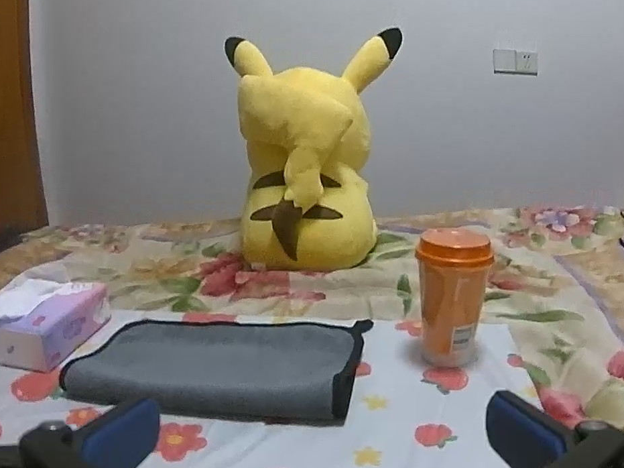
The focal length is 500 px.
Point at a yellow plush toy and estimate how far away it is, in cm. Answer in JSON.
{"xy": [306, 131], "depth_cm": 76.4}
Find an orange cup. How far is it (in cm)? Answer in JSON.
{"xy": [455, 259], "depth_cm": 47.2}
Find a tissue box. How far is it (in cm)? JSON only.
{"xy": [38, 340], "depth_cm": 49.5}
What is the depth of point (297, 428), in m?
0.427
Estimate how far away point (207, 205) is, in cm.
191.8
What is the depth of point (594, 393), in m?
0.462
